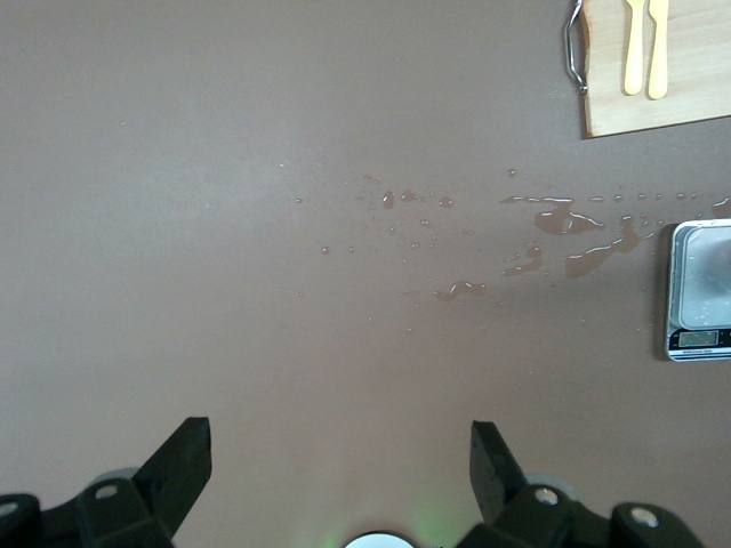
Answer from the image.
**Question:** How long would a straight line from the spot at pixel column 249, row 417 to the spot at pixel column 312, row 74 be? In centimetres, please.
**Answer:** approx 51.5 cm

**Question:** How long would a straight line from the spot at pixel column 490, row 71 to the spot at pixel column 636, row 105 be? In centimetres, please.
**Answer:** approx 19.8 cm

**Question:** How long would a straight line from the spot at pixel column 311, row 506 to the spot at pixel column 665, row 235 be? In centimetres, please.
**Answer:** approx 68.1 cm

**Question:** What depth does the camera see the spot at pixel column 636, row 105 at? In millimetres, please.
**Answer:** About 581 mm from the camera.

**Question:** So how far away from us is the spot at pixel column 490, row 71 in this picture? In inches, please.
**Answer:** That's 23.3 in.

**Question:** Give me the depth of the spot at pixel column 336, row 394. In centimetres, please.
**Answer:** It's 68.3 cm away.

